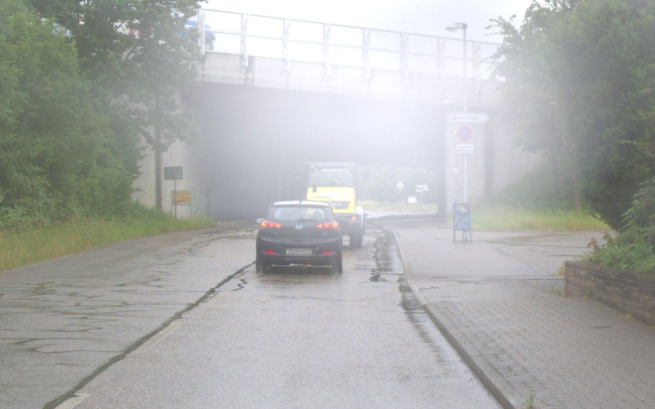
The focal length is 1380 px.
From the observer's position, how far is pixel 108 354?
12.8 m

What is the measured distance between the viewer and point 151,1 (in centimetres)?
5690

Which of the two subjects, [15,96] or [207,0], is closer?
[15,96]

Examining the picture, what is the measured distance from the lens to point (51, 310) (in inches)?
694

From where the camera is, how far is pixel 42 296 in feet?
64.7

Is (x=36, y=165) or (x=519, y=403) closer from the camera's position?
(x=519, y=403)

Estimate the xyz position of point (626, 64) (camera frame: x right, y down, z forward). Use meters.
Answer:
(4.10, -1.91, 18.97)

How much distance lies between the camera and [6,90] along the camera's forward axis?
3119cm

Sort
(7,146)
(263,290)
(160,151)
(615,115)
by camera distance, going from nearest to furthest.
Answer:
(615,115) → (263,290) → (7,146) → (160,151)

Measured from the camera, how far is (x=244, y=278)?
24625mm

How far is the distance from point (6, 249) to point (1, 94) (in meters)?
4.80

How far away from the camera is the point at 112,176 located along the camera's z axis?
4956 centimetres

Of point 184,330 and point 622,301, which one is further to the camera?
point 622,301

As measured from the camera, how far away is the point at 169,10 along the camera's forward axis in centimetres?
5789

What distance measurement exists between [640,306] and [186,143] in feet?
188

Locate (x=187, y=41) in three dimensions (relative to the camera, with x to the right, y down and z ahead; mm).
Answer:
(-6170, -7106, 60576)

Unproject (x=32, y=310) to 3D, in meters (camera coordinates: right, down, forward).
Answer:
(-3.74, 1.33, 17.43)

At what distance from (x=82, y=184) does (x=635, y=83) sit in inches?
1001

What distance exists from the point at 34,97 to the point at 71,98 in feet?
10.9

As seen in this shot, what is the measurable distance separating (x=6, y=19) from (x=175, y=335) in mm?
23525

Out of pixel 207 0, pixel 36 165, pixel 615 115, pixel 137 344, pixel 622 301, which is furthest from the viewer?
pixel 207 0

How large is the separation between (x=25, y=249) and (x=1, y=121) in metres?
3.52

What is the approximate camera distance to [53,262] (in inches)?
1160
